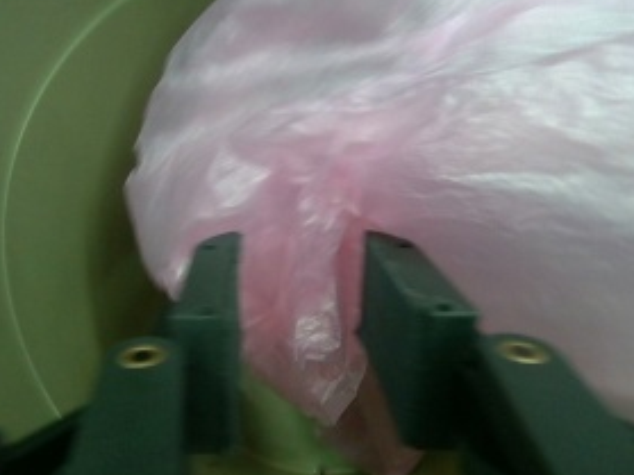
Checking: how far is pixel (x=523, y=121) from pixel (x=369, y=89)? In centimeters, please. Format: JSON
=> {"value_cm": 4.0}
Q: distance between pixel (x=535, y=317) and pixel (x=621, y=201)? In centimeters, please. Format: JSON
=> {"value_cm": 2.8}
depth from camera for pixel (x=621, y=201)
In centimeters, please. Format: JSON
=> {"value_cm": 10.1}
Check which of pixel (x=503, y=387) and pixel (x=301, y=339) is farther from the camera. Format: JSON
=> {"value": "pixel (x=301, y=339)"}
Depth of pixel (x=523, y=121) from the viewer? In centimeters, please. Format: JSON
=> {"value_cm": 11.1}
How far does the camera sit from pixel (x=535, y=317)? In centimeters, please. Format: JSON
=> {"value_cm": 11.0}
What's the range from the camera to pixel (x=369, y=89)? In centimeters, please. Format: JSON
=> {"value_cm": 13.2}
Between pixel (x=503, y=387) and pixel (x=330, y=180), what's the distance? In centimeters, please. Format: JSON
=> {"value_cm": 7.2}
